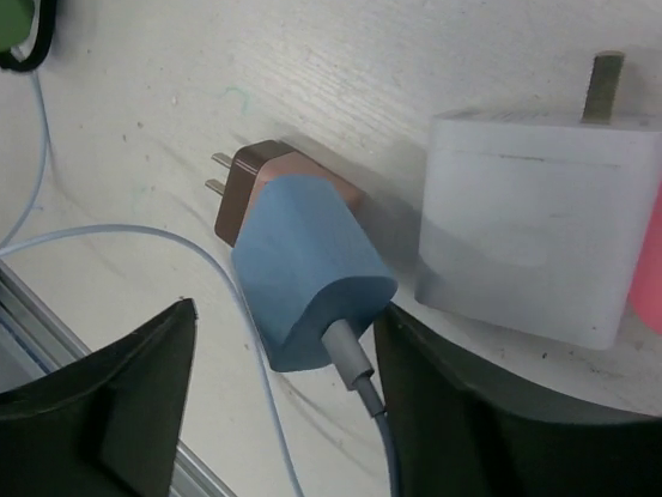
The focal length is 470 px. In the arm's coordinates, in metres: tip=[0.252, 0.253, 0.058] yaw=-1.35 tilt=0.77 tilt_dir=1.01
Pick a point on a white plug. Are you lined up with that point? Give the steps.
White plug: pixel (538, 205)
Spot straight below the gripper: (284, 312)
Error right in the picture: about 0.065 m
Error up in the picture: about 0.041 m
Picture right, in the arm's axes = (cos(yaw), sin(yaw)) = (cos(-1.35), sin(-1.35)) = (0.219, -0.976)
Picture up, in the arm's axes = (-sin(yaw), cos(yaw)) = (0.976, 0.219)
Move = error right * picture right + error up * picture up = 0.065 * (0.219, -0.976) + 0.041 * (0.976, 0.219) = (0.054, -0.054) m
New position = tip + move = (0.252, 0.253) + (0.054, -0.054) = (0.306, 0.199) m
Distance to move = sqrt(0.054^2 + (-0.054)^2) = 0.076 m
Lined up (within 0.02 m)? 0.076 >= 0.02, so no
